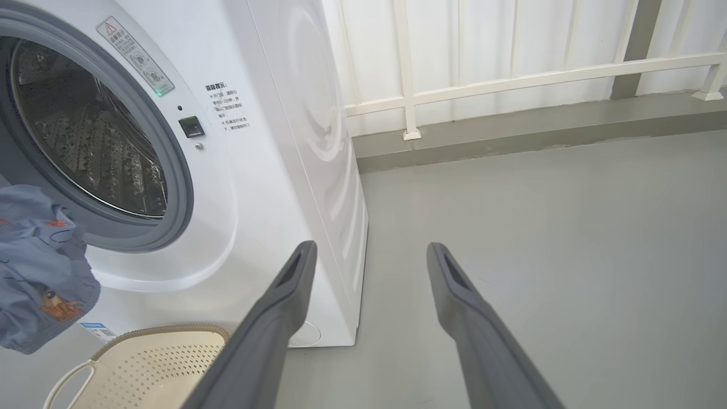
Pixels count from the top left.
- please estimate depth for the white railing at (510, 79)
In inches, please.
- The camera is 39.3 inches from the white railing at (510, 79).
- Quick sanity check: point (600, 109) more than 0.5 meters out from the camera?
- Yes
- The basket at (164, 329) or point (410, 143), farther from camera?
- The farther one is point (410, 143).
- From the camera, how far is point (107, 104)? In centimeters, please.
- Roughly 63.3 centimeters.
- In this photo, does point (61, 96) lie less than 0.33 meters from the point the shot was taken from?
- No
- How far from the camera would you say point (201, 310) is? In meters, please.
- It's about 0.484 meters away.
